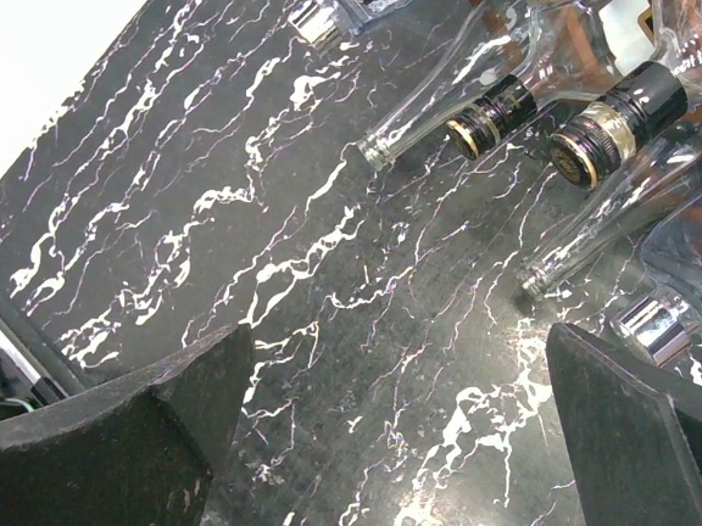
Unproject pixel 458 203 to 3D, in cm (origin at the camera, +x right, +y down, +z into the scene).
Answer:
(9.6, -5.2, 46.2)

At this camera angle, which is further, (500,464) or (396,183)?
(396,183)

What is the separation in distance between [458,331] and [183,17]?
481 millimetres

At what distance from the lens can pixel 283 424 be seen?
1.508ft

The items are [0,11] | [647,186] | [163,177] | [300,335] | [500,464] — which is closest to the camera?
[647,186]

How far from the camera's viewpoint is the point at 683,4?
0.711 ft

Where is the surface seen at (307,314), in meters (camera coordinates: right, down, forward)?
(-0.037, 0.046, 0.479)

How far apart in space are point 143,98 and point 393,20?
0.290 metres

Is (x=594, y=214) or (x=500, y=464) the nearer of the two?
(x=594, y=214)

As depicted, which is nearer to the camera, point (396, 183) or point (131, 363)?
point (396, 183)

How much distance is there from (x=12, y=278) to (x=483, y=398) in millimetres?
509

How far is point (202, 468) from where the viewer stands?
0.381 feet

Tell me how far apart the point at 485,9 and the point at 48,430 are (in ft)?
1.311

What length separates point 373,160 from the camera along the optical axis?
403mm

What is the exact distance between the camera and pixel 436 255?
45.6cm

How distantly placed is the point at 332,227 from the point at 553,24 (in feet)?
0.841

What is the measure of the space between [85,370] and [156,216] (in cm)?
16.5

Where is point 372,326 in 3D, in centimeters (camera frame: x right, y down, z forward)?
(1.9, 5.5, 45.7)

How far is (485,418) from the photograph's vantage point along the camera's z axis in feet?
1.339

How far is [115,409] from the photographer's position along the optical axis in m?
0.087

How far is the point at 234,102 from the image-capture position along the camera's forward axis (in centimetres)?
56.9

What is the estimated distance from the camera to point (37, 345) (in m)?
0.567

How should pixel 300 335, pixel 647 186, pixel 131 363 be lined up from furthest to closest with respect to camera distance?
pixel 131 363 > pixel 300 335 > pixel 647 186
